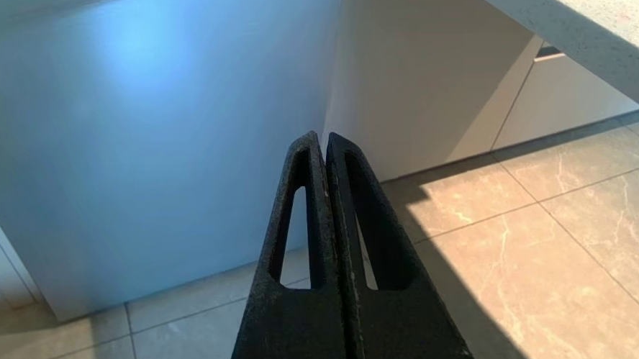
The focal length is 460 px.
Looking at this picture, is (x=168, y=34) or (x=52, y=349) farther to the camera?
(x=52, y=349)

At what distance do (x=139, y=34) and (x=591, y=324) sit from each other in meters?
1.19

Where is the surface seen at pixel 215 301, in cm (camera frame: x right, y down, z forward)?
(-24.9, 28.5, 111.1)

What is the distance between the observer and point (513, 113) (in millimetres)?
1334

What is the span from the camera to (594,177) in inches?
60.32

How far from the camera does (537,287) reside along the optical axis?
1.24 m

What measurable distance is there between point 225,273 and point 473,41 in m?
0.79

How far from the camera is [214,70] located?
2.387ft

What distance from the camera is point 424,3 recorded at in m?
0.91

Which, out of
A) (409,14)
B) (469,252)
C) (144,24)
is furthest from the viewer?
(469,252)

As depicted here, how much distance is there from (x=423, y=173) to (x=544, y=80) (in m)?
0.41

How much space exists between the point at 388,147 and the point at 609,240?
0.70 metres

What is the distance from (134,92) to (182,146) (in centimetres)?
14.2

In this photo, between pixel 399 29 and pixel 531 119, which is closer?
pixel 399 29

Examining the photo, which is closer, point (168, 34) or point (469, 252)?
point (168, 34)

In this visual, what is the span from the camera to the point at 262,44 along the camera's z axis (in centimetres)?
73.4

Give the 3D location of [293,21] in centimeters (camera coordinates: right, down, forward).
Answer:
(-4.3, -25.0, 73.0)

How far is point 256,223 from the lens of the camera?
3.466 feet

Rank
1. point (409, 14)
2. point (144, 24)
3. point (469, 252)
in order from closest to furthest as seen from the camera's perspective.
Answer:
point (144, 24), point (409, 14), point (469, 252)

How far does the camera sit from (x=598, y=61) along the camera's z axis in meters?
0.44

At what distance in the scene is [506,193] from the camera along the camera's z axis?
144.3 centimetres

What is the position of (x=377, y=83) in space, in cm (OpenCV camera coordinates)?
(12.0, -20.7, 100.9)

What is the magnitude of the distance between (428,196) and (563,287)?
407 millimetres
